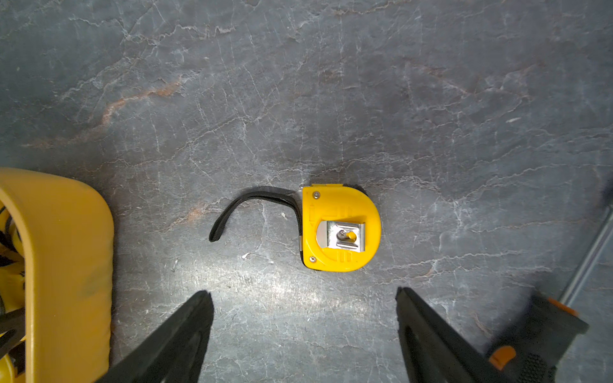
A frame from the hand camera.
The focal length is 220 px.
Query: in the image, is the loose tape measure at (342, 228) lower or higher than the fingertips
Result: higher
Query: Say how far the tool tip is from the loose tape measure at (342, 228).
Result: 2.5 inches
